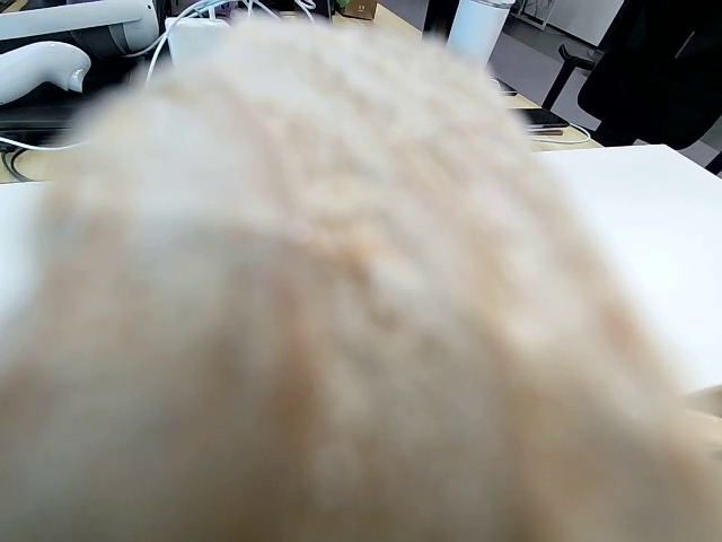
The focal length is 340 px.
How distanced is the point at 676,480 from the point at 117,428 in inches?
4.20

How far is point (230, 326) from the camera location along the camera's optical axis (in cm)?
6.4

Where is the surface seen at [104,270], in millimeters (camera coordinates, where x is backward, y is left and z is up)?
(-74, 55, 2)

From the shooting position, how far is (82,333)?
6.3 centimetres

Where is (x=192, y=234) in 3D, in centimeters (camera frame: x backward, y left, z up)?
(-7.8, 3.8, 1.0)

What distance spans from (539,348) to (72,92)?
536 mm

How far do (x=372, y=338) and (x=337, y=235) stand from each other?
27 mm

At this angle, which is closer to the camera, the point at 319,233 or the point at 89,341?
the point at 89,341

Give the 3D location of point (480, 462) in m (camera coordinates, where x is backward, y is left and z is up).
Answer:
(-0.062, -0.022, -0.033)

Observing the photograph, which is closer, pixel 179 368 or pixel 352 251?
pixel 179 368

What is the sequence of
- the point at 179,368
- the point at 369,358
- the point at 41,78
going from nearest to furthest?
the point at 179,368 → the point at 369,358 → the point at 41,78

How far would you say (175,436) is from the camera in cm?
5.0

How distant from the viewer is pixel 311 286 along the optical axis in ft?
0.243

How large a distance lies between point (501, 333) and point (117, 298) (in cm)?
9.3

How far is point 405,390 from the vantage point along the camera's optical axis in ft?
0.263

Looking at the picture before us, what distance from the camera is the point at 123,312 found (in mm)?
63

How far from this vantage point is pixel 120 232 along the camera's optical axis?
3.34 inches

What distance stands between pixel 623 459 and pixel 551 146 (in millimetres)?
656

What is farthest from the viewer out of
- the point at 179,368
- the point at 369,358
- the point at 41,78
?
the point at 41,78

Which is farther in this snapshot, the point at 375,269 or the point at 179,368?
the point at 375,269

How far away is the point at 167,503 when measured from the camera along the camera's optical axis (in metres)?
0.047

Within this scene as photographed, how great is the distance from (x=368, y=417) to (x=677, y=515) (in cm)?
6.4

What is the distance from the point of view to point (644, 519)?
64 mm
